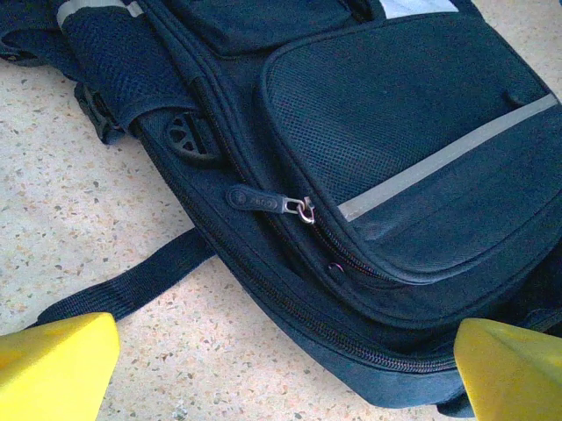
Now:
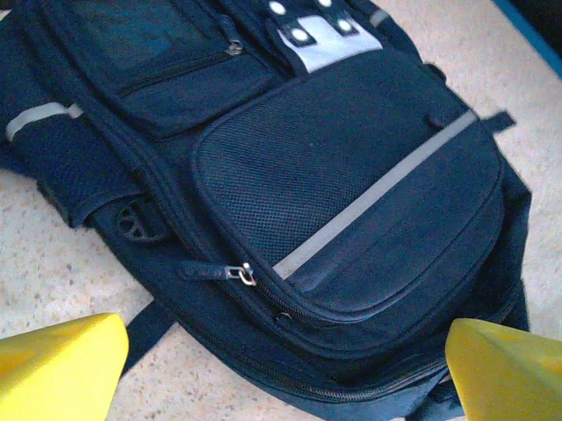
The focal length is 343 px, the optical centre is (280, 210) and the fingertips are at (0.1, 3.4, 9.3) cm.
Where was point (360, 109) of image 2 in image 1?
[437, 67]
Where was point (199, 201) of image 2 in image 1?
[264, 122]
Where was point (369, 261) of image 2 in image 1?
[440, 222]
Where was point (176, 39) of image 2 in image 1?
out of view
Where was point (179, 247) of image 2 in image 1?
[230, 173]
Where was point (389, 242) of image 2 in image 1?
[462, 207]
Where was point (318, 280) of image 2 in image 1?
[384, 230]
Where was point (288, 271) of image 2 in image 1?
[353, 214]
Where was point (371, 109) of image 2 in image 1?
[448, 70]
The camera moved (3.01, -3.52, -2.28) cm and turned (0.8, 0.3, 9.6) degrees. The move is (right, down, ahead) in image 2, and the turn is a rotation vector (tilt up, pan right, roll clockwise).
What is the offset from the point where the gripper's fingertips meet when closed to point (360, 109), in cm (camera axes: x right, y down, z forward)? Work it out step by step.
Match in image 1: (437, 67)
Lens distortion: small
Without the rotation = (437, 67) rotated by (-0.8, -0.3, -9.6) degrees = (408, 49)
Parallax in y = 49 - 109 = -60 px
Pixels from centre = 49 - 210 = -161 px
Depth = (focal length × move down - pixels from centre × move ahead) / parallax = (343 × (-3.52) - (-161) × (-2.28)) / (-60) = (-1207.36 - 367.08) / (-60) = -1574.44 / (-60) = 26.2 cm
Right of the camera = (x - centre x) × depth / focal length = (360 - 280) × 26.2 / 343 = 6.1 cm
Down from the camera = (y - centre y) × depth / focal length = (109 - 210) × 26.2 / 343 = -7.7 cm
From the fingertips = (right, down, depth) - fingertips = (6.1, -7.7, 26.2) - (0.1, 3.4, 9.3) = (6.0, -11.1, 16.9) cm
Between the fingers? no
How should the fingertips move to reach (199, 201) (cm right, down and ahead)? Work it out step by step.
Match in image 1: (264, 122)
Lens distortion: small
Without the rotation = (264, 122) rotated by (-0.8, -0.3, -9.6) degrees = (248, 131)
Parallax in y = 131 - 201 = -70 px
Pixels from centre = 131 - 210 = -79 px
Depth = (focal length × move down - pixels from centre × move ahead) / parallax = (343 × (-3.52) - (-79) × (-2.28)) / (-70) = (-1207.36 - 180.12) / (-70) = -1387.48 / (-70) = 19.8 cm
Right of the camera = (x - centre x) × depth / focal length = (199 - 280) × 19.8 / 343 = -4.7 cm
Down from the camera = (y - centre y) × depth / focal length = (201 - 210) × 19.8 / 343 = -0.5 cm
From the fingertips = (right, down, depth) - fingertips = (-4.7, -0.5, 19.8) - (0.1, 3.4, 9.3) = (-4.8, -3.9, 10.5) cm
Between the fingers? no
